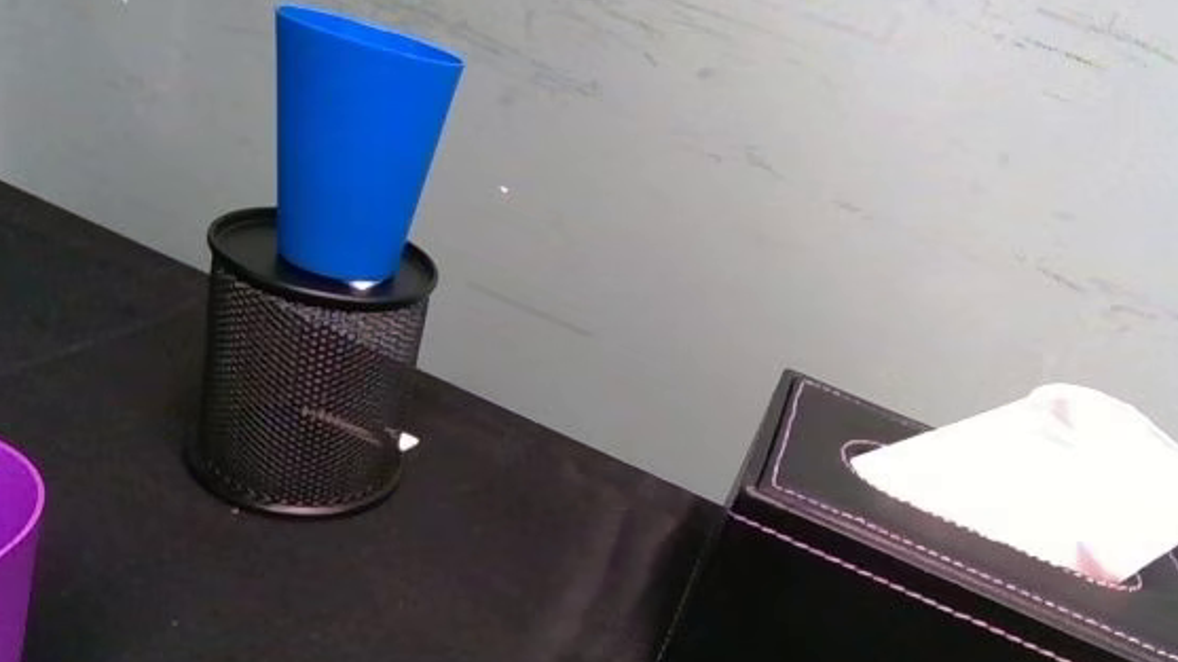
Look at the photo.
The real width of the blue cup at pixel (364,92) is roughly 5.1 cm.
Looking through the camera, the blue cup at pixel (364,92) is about 26.3 cm away.
